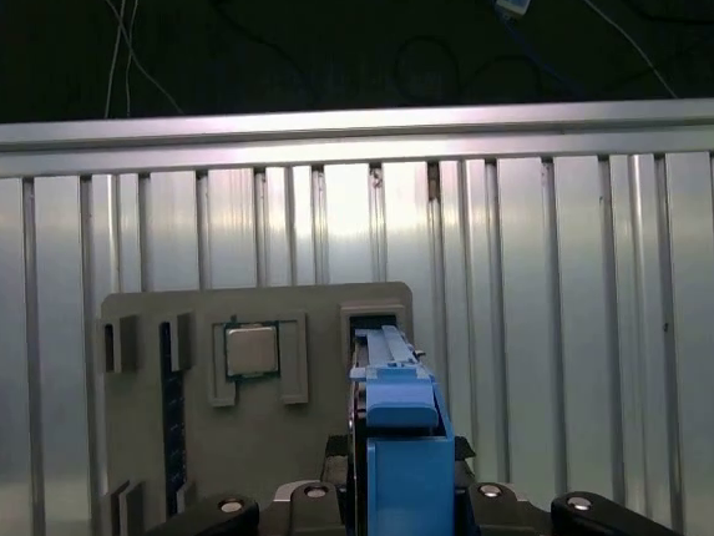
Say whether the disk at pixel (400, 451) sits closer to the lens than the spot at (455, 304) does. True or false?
True.
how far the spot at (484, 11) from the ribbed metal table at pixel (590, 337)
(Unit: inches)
Best guess: 43 in.
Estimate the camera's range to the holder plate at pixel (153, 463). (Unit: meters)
Maybe 0.33 m.
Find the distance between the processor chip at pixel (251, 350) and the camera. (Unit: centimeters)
Close to 32 cm.
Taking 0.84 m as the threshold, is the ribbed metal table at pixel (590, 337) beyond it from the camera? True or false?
False.
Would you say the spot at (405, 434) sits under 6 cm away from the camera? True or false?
False.
